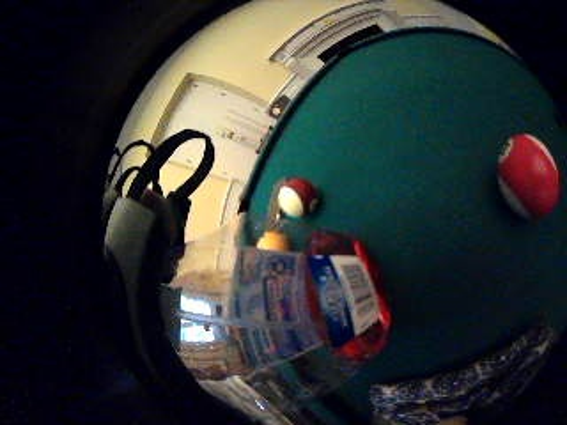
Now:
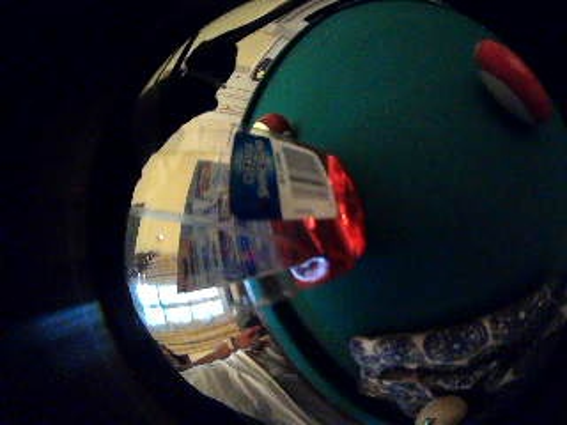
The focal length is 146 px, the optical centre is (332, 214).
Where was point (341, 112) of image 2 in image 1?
[369, 191]
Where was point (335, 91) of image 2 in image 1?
[363, 165]
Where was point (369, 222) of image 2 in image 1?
[392, 298]
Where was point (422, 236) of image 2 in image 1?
[435, 311]
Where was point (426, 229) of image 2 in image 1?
[438, 305]
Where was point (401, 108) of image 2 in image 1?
[428, 201]
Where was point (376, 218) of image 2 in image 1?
[398, 296]
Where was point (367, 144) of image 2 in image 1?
[395, 231]
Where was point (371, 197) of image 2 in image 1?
[395, 279]
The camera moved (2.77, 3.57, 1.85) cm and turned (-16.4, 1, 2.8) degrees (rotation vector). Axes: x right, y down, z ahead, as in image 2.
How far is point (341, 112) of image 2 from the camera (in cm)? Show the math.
Same point in image 1: (369, 191)
Lens distortion: too large to triangulate
Depth ~ 12.9 cm
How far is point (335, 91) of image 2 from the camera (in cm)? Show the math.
Same point in image 1: (363, 165)
Lens distortion: too large to triangulate
Depth ~ 12.9 cm
